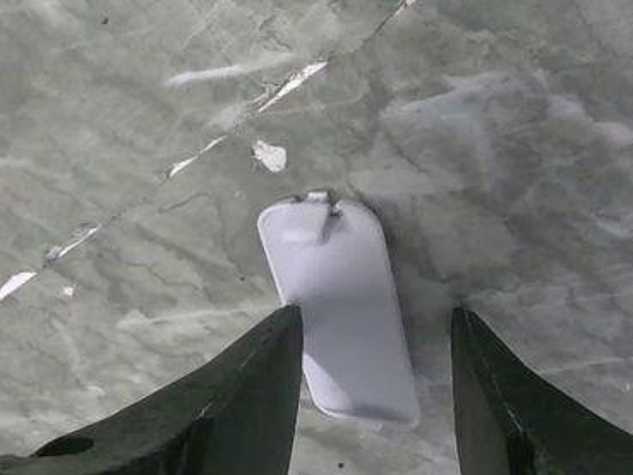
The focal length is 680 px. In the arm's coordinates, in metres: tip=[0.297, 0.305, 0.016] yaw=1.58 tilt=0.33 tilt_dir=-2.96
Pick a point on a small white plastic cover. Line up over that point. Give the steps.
Small white plastic cover: pixel (325, 247)
Where the gripper would land: (373, 321)
Gap right in the image ≈ -0.010 m
Gap up in the image ≈ 0.019 m
Image right, in the arm's axes = (cos(yaw), sin(yaw)) = (cos(1.58), sin(1.58)) = (-0.009, 1.000)
Image up, in the arm's axes = (-sin(yaw), cos(yaw)) = (-1.000, -0.009)
Move = gap right × image right + gap up × image up = -0.010 × (-0.009, 1.000) + 0.019 × (-1.000, -0.009) = (-0.019, -0.010) m
New position = tip + move = (0.297, 0.305) + (-0.019, -0.010) = (0.278, 0.295) m
Length of the move = √((-0.019)² + (-0.010)²) = 0.021 m
Lined up before moving (within 0.02 m)? 0.021 ≥ 0.02, so no
